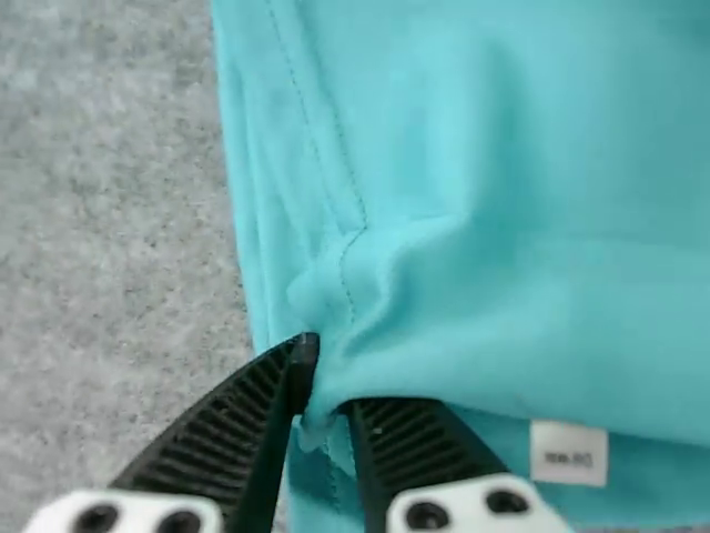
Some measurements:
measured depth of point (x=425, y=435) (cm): 9.3
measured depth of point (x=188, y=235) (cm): 13.3
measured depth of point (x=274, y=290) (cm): 12.2
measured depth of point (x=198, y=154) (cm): 13.0
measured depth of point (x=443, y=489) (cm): 7.7
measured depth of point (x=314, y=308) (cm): 11.8
